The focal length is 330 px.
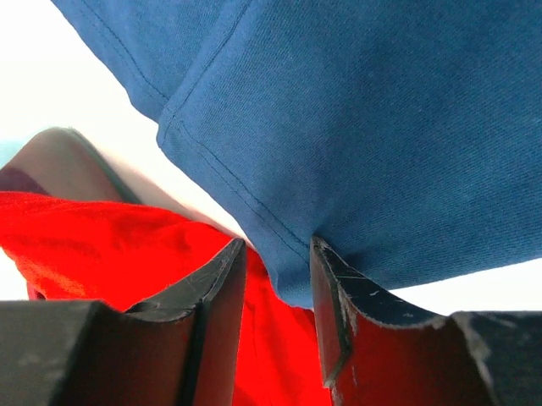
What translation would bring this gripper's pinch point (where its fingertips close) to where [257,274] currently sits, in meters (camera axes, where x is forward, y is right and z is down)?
(0.032, -0.011, 0.020)

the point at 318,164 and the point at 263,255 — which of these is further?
the point at 263,255

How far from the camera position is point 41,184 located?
0.718 ft

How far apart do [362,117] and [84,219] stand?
0.160m

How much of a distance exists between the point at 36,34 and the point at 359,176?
0.735ft

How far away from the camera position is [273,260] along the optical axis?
0.523 ft

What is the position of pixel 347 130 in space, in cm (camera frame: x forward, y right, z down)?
(10.5, 2.3, -2.3)

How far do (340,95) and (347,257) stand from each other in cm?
6.4

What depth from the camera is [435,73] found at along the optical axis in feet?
0.271

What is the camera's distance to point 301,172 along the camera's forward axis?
0.411 feet

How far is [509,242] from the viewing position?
91 mm

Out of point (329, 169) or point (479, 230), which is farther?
point (329, 169)

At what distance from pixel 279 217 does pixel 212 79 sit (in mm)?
62

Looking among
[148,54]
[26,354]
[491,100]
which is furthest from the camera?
[148,54]

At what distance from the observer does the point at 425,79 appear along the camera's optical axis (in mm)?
85

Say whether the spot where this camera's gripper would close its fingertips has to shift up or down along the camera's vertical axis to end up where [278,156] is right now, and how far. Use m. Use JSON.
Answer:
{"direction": "up", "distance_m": 0.037}

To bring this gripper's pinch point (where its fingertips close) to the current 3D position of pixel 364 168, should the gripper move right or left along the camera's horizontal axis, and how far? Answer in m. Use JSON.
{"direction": "right", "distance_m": 0.028}

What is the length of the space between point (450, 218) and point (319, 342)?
0.058 metres

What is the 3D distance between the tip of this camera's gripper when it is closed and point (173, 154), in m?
0.069

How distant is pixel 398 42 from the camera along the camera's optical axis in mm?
84

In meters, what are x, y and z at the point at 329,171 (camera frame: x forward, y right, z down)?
(0.117, 0.019, -0.011)

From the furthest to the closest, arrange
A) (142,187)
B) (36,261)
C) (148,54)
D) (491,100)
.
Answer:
(142,187), (36,261), (148,54), (491,100)

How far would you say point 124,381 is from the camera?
0.135 feet

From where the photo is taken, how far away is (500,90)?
0.249 ft

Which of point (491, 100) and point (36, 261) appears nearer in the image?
point (491, 100)

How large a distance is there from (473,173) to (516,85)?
2.4 centimetres

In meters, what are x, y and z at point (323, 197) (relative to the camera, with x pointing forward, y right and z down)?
(0.125, 0.018, -0.002)
